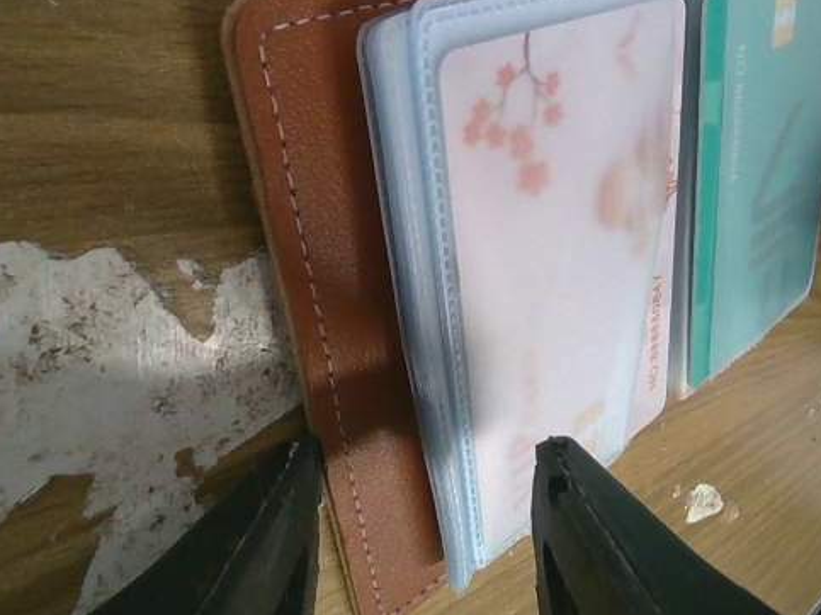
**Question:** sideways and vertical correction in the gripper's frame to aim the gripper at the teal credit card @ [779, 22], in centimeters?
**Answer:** 7 cm to the right; 6 cm up

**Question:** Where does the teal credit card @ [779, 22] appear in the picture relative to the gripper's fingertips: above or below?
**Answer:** above

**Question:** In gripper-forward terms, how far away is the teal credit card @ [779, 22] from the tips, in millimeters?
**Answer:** about 59 mm

